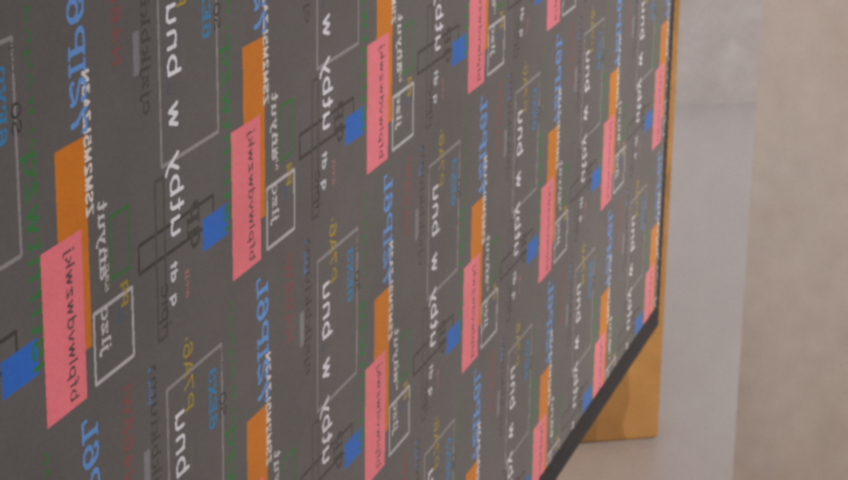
Which is the far one, the surface at column 581, row 400 or the surface at column 151, row 84?
the surface at column 581, row 400
Which is the far one, the surface at column 789, row 7 or the surface at column 731, row 281?
the surface at column 731, row 281
Which is the far one, the surface at column 543, row 231 or the surface at column 620, row 396?
the surface at column 620, row 396
Could you estimate how far the surface at column 79, row 43 is from the camera?
0.370 meters
